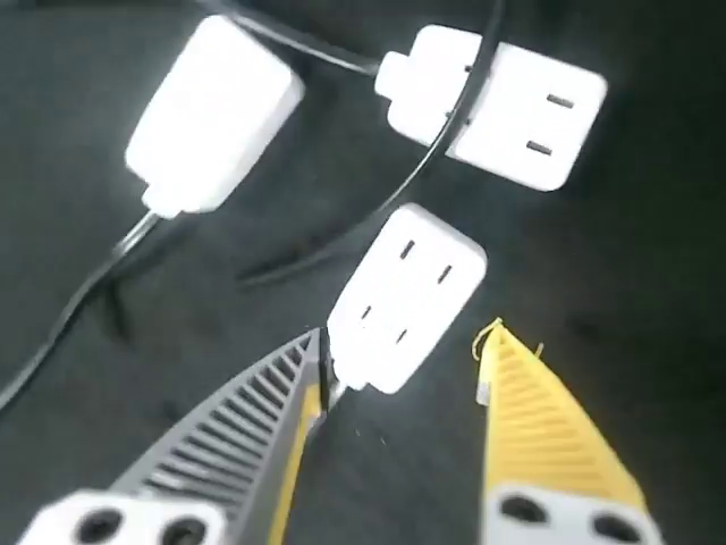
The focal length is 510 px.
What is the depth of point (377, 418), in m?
0.172
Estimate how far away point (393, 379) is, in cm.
15.1
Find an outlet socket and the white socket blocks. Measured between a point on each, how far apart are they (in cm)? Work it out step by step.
Outlet socket: at (411, 298), depth ≈ 14.2 cm
White socket blocks: at (212, 110), depth ≈ 14.6 cm
Gap in the image plane ≈ 7.6 cm
Depth gap = 14.6 - 14.2 = 0.4 cm
Total distance = √(gap in the image plane² + depth gap²) = √(7.6² + 0.4²) = 7.6 cm
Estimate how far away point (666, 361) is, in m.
0.150
